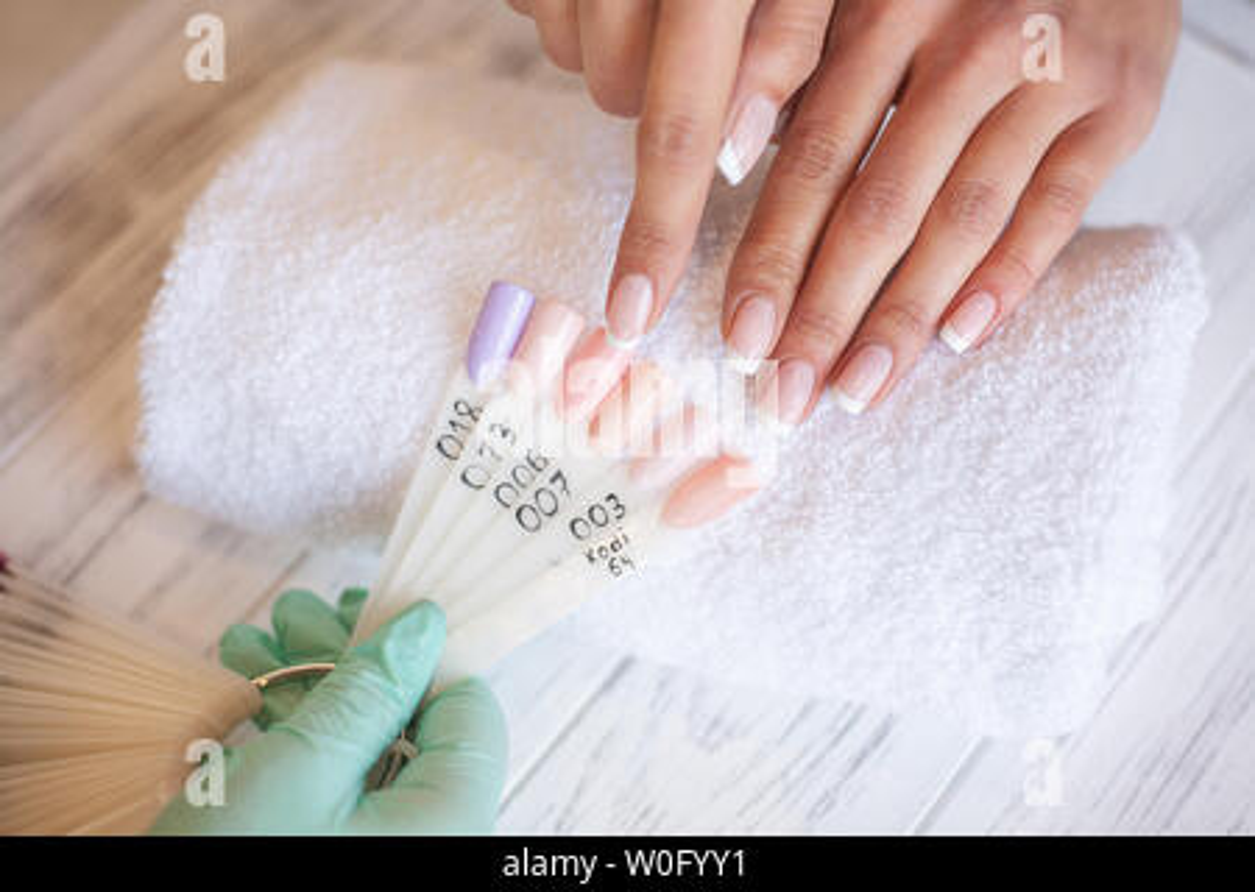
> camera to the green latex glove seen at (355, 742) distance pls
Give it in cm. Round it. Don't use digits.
thirty-four centimetres
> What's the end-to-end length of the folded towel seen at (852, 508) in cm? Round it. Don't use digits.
twenty-six centimetres
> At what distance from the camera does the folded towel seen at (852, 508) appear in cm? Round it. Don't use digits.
thirty-six centimetres
